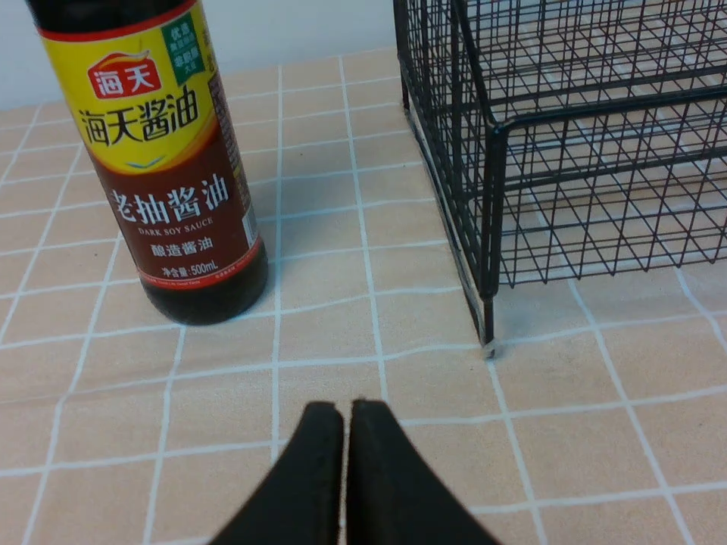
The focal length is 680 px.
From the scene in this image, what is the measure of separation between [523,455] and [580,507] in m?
0.03

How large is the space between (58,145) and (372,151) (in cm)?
24.1

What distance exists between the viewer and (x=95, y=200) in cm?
44.9

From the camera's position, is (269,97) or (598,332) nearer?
(598,332)

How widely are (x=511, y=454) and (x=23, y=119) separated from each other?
1.558ft

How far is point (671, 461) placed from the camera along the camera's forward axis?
0.27 metres

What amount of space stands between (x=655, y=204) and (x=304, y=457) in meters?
0.34

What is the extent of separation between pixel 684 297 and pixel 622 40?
0.936ft

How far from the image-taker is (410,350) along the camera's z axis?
32.2 centimetres

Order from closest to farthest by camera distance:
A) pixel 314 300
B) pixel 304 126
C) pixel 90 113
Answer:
pixel 90 113 → pixel 314 300 → pixel 304 126

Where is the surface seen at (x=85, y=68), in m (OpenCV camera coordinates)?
(-0.100, -0.073, 0.243)

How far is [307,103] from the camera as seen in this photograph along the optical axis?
1.718 ft

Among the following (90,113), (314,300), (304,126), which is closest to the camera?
(90,113)

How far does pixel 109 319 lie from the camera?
356mm

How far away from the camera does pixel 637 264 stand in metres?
0.35

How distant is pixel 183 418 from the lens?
0.988 feet

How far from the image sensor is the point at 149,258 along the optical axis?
314mm

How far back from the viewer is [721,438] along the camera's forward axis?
27.4 cm

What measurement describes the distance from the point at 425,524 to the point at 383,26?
0.55 metres

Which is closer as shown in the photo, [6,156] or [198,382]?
[198,382]

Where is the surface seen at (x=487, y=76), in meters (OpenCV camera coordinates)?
(0.088, -0.141, 0.497)

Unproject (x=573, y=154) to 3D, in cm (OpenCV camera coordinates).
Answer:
(12.8, -7.2, 42.6)

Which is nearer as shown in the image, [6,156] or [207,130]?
[207,130]
